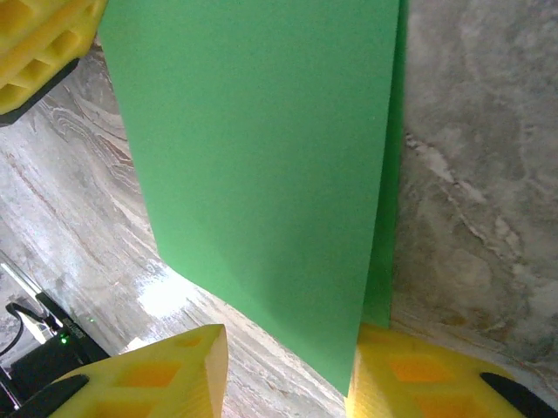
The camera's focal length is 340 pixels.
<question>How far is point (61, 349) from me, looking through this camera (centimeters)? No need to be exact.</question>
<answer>38 cm</answer>
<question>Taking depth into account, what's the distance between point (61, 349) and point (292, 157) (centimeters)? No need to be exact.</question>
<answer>42 cm</answer>
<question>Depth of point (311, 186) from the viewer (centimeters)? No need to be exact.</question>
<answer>8 cm</answer>
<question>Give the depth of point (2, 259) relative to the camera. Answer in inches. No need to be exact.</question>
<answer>22 in</answer>
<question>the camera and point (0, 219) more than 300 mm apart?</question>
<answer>Yes</answer>
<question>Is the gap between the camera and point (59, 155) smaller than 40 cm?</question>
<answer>Yes</answer>
